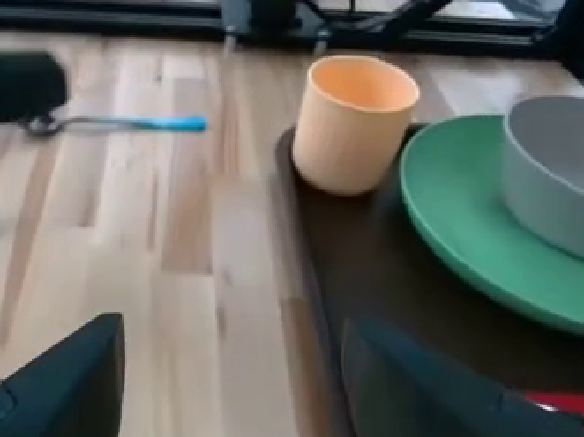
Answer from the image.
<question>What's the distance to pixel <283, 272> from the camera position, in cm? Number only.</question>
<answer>42.6</answer>
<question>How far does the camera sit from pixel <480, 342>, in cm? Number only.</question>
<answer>40.5</answer>
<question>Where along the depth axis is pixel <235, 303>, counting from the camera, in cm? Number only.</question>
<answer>39.5</answer>
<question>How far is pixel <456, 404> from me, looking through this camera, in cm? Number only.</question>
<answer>7.5</answer>
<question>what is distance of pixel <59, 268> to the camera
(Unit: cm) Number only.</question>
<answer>38.7</answer>
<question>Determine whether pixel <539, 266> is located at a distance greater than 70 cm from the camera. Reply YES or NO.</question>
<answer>NO.</answer>
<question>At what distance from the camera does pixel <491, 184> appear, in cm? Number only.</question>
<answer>54.1</answer>
